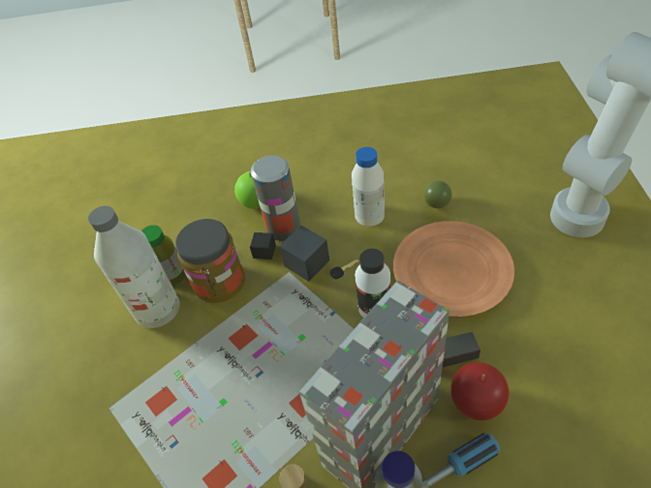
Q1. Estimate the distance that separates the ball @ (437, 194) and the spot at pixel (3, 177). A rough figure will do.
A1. 77 centimetres

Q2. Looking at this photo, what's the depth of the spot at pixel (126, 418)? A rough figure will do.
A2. 71 centimetres

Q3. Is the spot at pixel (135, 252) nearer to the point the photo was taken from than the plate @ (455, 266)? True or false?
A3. true

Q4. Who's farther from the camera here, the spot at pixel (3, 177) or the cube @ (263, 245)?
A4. the spot at pixel (3, 177)

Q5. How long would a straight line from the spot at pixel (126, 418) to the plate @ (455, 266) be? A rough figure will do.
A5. 48 centimetres

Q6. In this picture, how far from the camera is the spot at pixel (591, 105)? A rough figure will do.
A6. 218 centimetres

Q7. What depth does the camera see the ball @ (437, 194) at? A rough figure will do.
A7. 85 centimetres

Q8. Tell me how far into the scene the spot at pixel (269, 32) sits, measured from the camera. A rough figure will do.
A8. 273 centimetres

